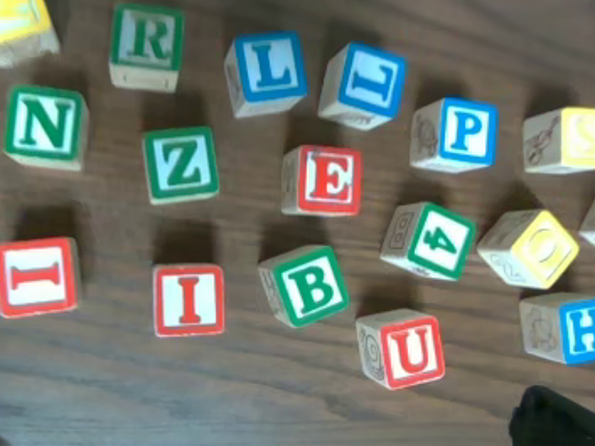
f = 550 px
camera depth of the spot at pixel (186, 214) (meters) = 0.26
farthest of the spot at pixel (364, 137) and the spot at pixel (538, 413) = spot at pixel (364, 137)
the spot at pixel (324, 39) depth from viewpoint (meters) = 0.29
